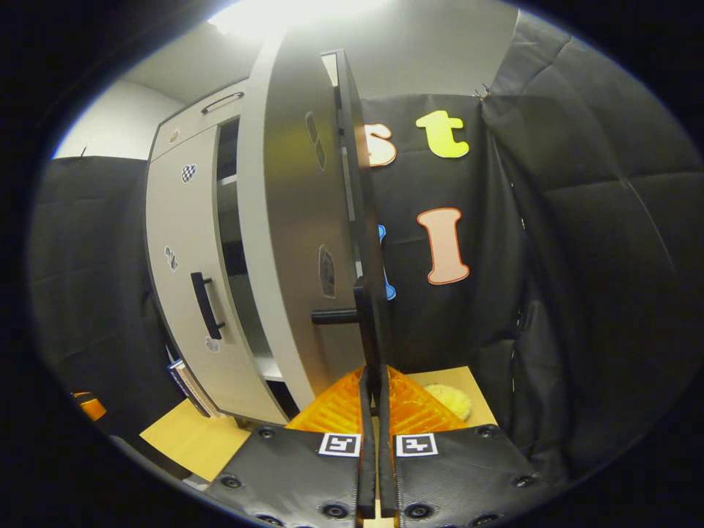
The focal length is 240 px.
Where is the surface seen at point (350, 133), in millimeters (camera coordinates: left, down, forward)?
(7, -216, 298)

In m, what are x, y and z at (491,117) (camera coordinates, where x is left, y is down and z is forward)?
(-0.543, -0.690, 0.659)

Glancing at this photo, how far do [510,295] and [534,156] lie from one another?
0.60 meters

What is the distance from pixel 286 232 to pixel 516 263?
35.54 inches

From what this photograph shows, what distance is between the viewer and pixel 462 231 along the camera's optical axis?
80.6cm

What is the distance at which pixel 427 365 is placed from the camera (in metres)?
0.89

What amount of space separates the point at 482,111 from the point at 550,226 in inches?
27.25

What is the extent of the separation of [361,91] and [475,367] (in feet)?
5.02

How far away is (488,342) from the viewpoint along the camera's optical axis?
2.729ft

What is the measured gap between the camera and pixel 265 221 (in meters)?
0.09

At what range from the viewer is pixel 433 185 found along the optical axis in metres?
0.80

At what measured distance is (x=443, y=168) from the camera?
788mm

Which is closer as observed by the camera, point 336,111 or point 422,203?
point 336,111

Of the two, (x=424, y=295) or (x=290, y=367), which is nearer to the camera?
(x=290, y=367)

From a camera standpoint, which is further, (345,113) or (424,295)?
(424,295)

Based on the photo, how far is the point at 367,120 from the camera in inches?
31.85

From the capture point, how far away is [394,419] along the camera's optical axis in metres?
0.07

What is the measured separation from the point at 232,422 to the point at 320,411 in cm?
85.1

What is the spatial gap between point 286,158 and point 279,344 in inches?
4.19

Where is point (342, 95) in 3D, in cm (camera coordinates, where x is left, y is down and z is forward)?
(2.5, -31.3, 29.5)

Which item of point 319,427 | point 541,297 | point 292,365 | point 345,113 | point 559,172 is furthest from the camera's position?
point 541,297

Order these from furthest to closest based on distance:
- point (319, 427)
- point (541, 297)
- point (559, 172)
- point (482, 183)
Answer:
point (482, 183)
point (541, 297)
point (559, 172)
point (319, 427)

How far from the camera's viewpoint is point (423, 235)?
82.1cm
